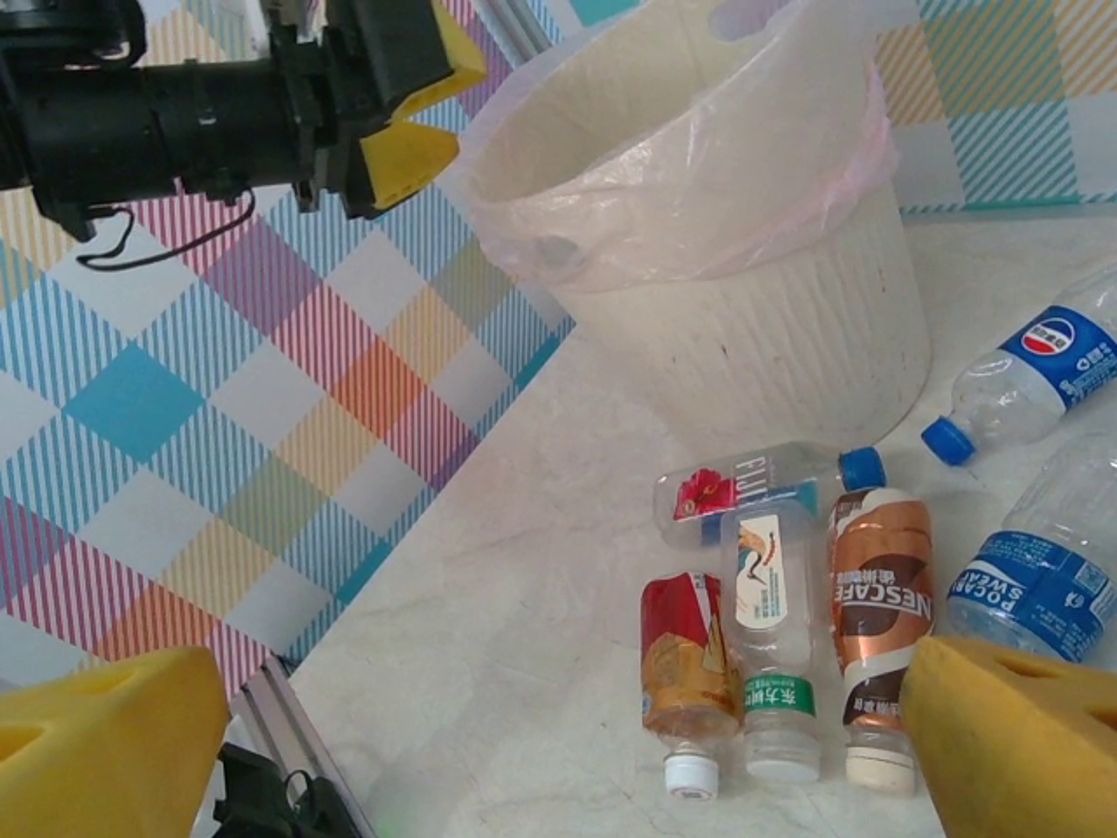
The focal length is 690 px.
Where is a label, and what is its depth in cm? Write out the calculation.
Location: (1056, 594)
Edges: (1019, 624), (1061, 547)
Size in pixels = sqrt((1061 - 1019)^2 + (624 - 547)^2) = 88 px
Physical size: about 4.4 cm
Depth = focal length * physical size / size in pixels = 690 * 4.4 / 88 = 34.5 cm
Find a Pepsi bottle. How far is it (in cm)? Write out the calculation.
Location: (1014, 393)
Edges: (1008, 339), (1065, 410)
Size in pixels = sqrt((1065 - 1008)^2 + (410 - 339)^2) = 91 px
Physical size: about 5.4 cm
Depth = focal length * physical size / size in pixels = 690 * 5.4 / 91 = 40.9 cm
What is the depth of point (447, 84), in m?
0.316
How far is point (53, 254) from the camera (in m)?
0.600
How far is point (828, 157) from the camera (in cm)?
36.3
